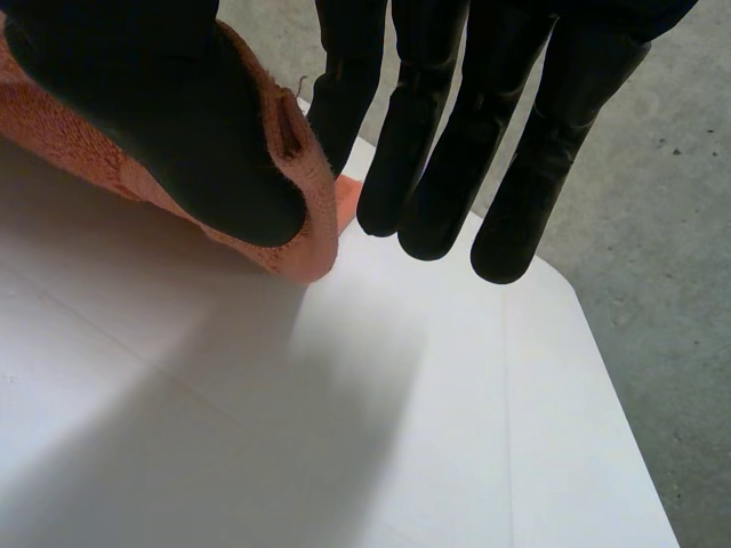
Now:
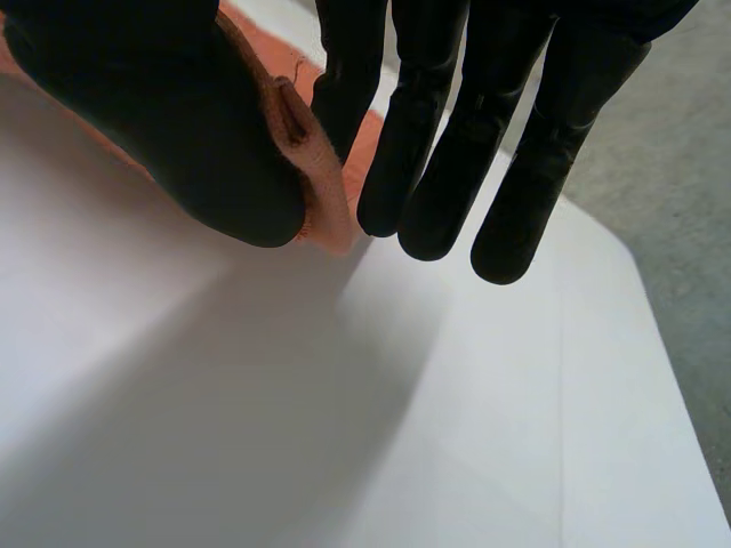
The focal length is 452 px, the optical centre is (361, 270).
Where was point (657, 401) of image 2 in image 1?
[606, 437]
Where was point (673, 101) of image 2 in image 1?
[596, 142]
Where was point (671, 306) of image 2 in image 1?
[614, 336]
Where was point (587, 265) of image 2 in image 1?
[530, 301]
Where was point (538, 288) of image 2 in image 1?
[481, 329]
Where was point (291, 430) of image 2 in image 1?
[197, 520]
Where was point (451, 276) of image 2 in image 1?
[389, 324]
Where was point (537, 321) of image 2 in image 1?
[481, 364]
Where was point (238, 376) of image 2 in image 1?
[133, 460]
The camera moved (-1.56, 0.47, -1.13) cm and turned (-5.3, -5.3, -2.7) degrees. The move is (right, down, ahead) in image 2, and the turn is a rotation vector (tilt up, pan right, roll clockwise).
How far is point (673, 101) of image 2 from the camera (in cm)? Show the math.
In image 1: (596, 142)
Lens distortion: small
With the camera's turn undone = (596, 142) rotated by (5.3, 5.3, 2.7) degrees = (668, 100)
Disparity in x = 668 - 673 = -5 px, too small to triangulate
Estimated depth ≈ 54.8 cm
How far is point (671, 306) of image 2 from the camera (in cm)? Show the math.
In image 1: (614, 336)
Lens distortion: small
With the camera's turn undone = (614, 336) rotated by (5.3, 5.3, 2.7) degrees = (666, 310)
Disparity in x = 666 - 671 = -5 px, too small to triangulate
Estimated depth ≈ 65.2 cm
